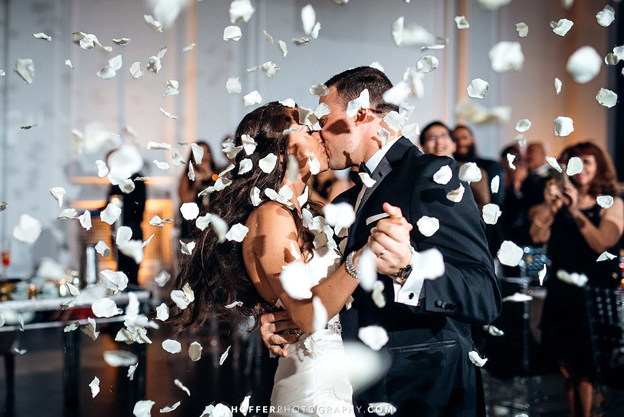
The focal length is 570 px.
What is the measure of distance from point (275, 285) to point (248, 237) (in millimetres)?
195

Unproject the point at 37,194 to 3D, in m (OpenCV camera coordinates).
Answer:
(-2.66, -0.13, 5.48)

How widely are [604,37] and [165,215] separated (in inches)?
199

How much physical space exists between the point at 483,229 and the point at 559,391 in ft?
9.62

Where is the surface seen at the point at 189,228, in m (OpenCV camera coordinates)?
(-0.46, 0.07, 2.11)

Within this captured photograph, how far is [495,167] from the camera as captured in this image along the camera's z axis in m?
3.63

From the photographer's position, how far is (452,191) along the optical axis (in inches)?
54.1

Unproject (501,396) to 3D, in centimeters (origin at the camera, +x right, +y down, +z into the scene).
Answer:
(124, 123, 372)

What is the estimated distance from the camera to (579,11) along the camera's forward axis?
6414 millimetres

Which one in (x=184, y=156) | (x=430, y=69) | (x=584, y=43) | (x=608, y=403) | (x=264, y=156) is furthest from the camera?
(x=584, y=43)

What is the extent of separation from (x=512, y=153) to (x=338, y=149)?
288 cm

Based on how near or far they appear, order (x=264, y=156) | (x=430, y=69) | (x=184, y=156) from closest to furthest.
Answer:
(x=430, y=69) → (x=264, y=156) → (x=184, y=156)

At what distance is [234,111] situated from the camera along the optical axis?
569cm

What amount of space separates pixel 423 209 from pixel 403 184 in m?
0.11

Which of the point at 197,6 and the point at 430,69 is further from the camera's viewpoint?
the point at 197,6

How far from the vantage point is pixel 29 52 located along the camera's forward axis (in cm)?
547

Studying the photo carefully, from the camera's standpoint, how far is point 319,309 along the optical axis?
1299 millimetres

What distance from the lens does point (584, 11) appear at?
6348 millimetres

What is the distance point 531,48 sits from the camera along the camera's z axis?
21.7 ft

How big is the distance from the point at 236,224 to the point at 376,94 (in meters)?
0.56

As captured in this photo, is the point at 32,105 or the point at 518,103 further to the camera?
the point at 518,103

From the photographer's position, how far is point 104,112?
5.53 meters
